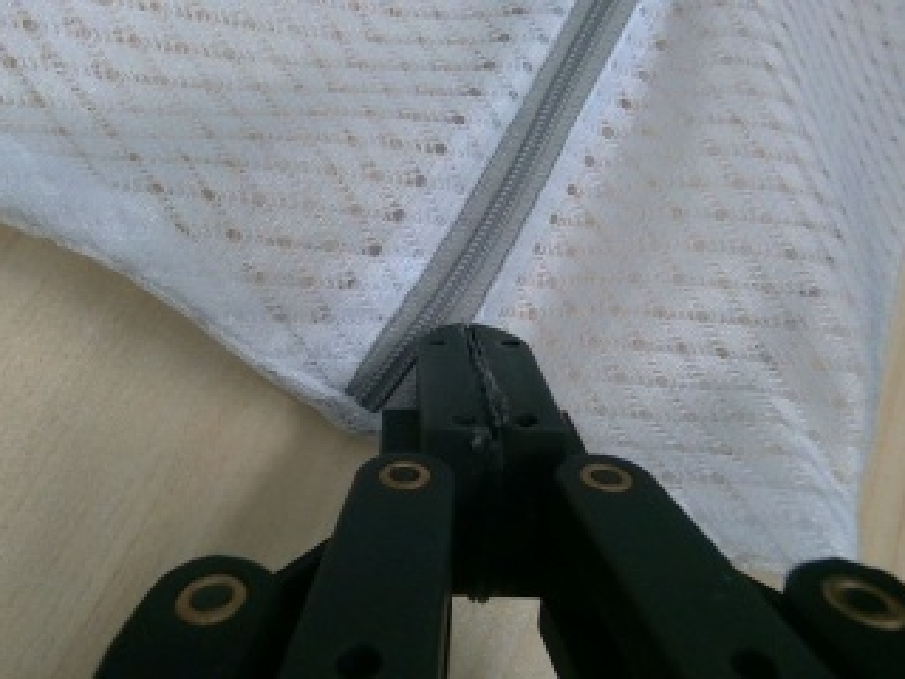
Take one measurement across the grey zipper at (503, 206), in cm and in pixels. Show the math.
Real size ≈ 1.2 cm
Opposite edges: (474, 189), (525, 219)
Apparent size = √((525 - 474)² + (219 - 189)²) = 59 px
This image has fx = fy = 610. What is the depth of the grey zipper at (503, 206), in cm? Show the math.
Depth = focal length × real size / apparent size = 610 × 1.2 / 59 = 12.4 cm
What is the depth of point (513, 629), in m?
0.11
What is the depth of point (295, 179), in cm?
11.9
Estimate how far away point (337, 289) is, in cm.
11.5
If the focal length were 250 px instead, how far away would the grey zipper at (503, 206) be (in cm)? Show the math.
Depth = focal length × real size / apparent size = 250 × 1.2 / 59 = 5.1 cm
